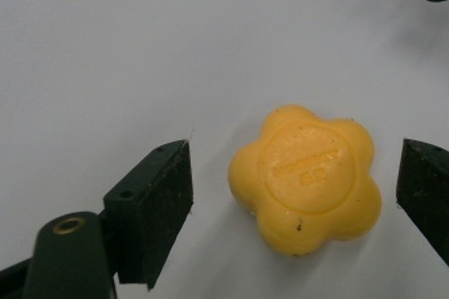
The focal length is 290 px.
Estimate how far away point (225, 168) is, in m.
0.152
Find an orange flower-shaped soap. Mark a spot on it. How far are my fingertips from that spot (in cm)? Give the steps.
Where the fingertips would meet: pixel (289, 159), depth ≈ 11.4 cm
Orange flower-shaped soap: pixel (302, 183), depth ≈ 11.2 cm
Forward = object depth - fingertip depth = 11.2 - 11.4 = -0.2 cm
Right of the fingertips ≈ 0.5 cm
Down from the fingertips ≈ 0.9 cm
Total distance = sqrt(forward^2 + right^2 + down^2) = sqrt((-0.2)^2 + 0.5^2 + 0.9^2) = 1.0 cm
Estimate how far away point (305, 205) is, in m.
0.108
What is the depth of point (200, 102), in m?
0.168
